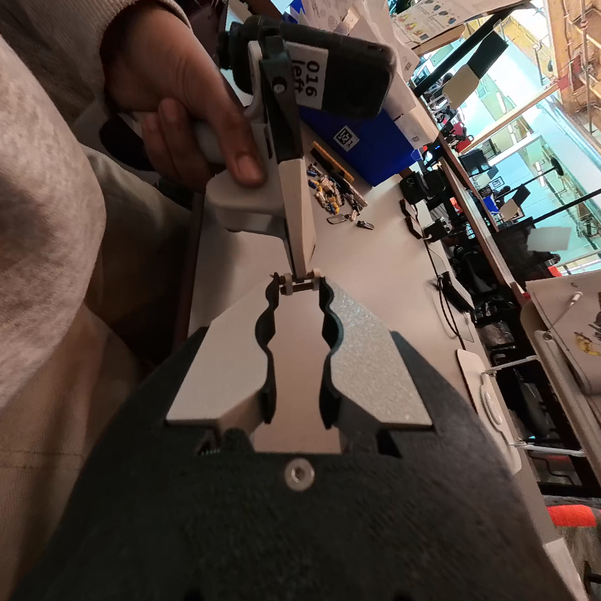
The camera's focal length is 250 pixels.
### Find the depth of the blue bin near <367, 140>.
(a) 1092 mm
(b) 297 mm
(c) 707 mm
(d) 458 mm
d

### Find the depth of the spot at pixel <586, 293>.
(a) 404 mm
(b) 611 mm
a

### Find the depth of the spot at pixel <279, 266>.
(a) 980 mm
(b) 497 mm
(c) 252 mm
c

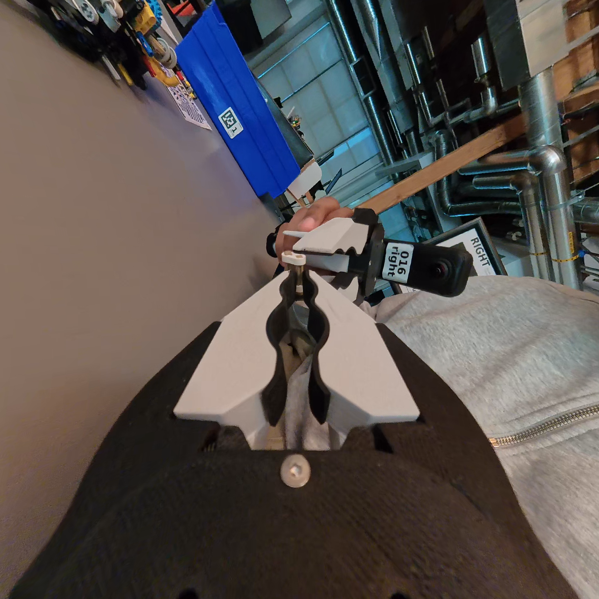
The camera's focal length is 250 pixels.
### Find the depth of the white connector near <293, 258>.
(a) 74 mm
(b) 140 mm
b

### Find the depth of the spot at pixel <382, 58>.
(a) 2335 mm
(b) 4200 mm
b

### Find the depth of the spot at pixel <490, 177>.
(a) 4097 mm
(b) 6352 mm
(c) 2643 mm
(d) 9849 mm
c

